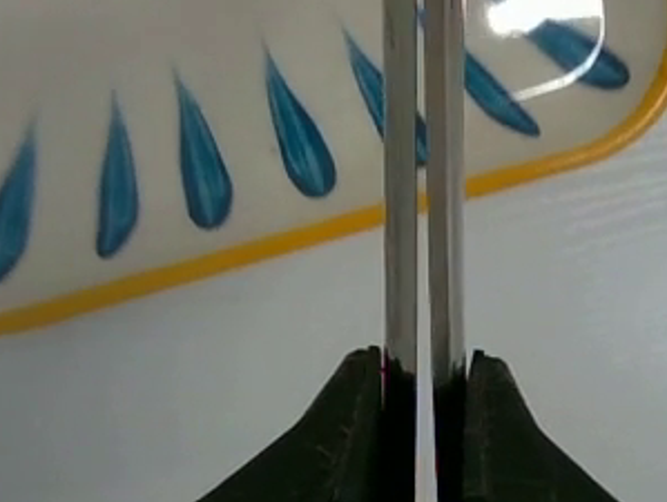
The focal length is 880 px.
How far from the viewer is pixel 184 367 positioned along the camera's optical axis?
11.67 inches

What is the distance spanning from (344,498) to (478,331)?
0.214m

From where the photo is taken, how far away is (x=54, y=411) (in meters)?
0.299

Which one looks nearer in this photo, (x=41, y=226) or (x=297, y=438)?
(x=297, y=438)

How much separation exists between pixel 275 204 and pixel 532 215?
8.4cm

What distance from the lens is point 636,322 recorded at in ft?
0.969

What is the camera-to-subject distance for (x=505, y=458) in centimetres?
9.6

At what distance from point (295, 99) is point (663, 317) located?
14.6cm

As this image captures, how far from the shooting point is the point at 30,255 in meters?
0.285

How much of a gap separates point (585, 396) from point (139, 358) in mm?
152

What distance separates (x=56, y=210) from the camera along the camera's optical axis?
282 millimetres

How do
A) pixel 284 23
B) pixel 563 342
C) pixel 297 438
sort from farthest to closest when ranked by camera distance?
1. pixel 563 342
2. pixel 284 23
3. pixel 297 438

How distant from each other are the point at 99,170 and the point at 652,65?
0.176 metres

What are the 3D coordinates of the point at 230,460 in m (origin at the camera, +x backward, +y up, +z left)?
(-0.305, -0.071, 0.034)

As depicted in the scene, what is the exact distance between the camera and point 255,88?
27.4 centimetres

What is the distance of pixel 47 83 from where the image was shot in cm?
27.4

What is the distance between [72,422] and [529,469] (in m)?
0.236

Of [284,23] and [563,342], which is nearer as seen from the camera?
[284,23]

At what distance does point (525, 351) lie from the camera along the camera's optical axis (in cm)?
29.7

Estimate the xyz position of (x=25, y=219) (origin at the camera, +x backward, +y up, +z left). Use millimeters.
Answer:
(-283, 9, 92)

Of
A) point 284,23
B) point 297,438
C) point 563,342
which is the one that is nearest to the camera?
point 297,438

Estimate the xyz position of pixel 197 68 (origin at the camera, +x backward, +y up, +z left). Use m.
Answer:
(-0.273, 0.055, 0.040)

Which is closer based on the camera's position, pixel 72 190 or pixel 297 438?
pixel 297 438
